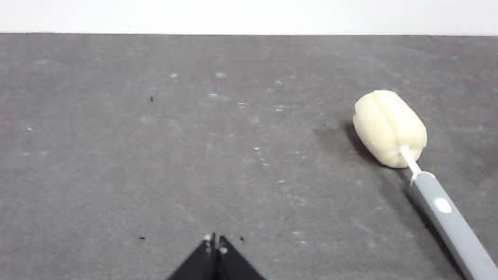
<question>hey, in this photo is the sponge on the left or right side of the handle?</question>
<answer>Left.</answer>
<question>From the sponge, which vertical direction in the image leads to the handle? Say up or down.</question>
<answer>Down.</answer>
